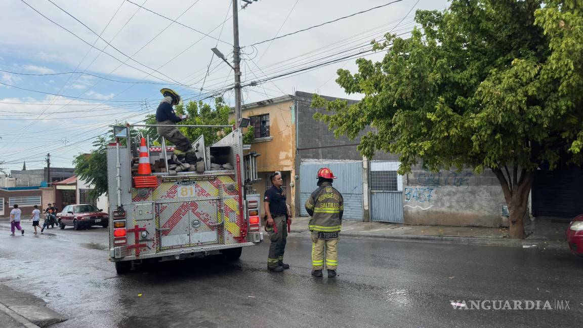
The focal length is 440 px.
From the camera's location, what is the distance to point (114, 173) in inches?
279

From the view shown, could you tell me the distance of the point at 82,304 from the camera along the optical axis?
6.24 meters

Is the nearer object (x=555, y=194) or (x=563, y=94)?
(x=563, y=94)

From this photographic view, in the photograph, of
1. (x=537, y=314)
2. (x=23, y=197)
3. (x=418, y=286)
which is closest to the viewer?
(x=537, y=314)

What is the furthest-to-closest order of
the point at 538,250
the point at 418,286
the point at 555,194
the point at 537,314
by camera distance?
1. the point at 555,194
2. the point at 538,250
3. the point at 418,286
4. the point at 537,314

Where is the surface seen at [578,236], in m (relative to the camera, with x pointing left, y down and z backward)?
(-4.63, 1.16, -7.13)

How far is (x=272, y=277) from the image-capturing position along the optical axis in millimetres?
7172

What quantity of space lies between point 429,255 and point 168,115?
581 centimetres

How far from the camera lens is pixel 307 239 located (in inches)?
545

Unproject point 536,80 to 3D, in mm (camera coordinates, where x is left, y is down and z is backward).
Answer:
(-4391, -1503, -7938)

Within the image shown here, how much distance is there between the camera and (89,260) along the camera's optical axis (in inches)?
424

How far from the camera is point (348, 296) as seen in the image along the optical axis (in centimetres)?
572

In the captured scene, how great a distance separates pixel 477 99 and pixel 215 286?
20.0ft

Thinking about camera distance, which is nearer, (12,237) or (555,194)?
(555,194)

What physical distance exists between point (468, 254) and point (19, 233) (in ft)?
71.7

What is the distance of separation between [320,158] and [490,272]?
14.2 meters

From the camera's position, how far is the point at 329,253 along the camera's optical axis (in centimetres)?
680

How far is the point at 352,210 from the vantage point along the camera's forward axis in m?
17.5

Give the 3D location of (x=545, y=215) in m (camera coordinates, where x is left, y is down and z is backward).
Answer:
(-7.02, 1.43, -12.20)

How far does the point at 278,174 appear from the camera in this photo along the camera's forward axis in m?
7.65

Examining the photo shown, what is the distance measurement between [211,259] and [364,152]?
482cm

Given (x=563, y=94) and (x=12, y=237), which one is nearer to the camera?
(x=563, y=94)

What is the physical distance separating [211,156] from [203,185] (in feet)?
3.75
